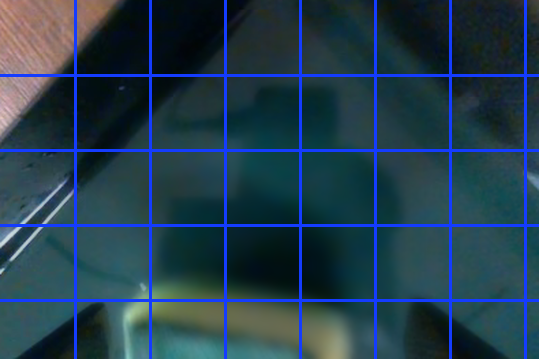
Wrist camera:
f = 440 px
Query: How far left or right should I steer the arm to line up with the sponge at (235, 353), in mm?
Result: left: 6mm
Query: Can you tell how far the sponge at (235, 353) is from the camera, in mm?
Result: 115mm
